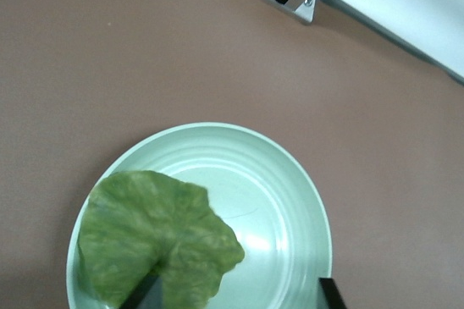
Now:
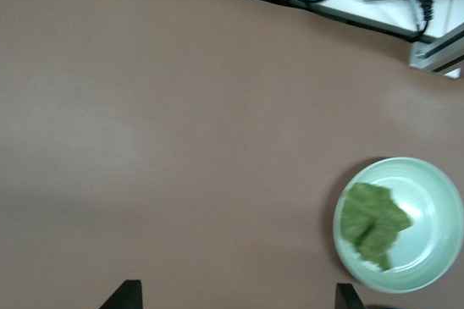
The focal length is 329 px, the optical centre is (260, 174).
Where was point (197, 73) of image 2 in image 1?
out of view
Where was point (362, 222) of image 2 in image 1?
[138, 254]
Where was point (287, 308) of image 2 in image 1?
out of view
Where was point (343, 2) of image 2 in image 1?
out of view
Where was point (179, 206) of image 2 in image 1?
out of view
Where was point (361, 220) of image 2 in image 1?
[136, 250]
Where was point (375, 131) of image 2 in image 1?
[179, 79]
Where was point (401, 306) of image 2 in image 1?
out of view
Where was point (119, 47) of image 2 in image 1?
out of view
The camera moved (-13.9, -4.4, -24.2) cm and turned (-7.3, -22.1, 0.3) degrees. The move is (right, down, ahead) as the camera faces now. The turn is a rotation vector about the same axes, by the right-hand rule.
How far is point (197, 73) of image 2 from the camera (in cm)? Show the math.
Same point in image 1: out of view, so can't triangulate
Estimated depth ≈ 47.1 cm
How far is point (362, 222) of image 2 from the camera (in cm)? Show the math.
Same point in image 1: (138, 254)
Lens distortion: small
Without the rotation = (138, 254) rotated by (7.3, 22.1, -0.3) degrees = (272, 207)
Shift in x = 272 - 362 = -90 px
Pixels from centre = 272 - 260 = 12 px
Depth = (focal length · move right - pixels from centre · move ahead) / shift = (329 · (-13.9) - 12 · (-24.2)) / (-90) = (-4573.1 - (-290.4)) / (-90) = -4282.7 / (-90) = 47.6 cm
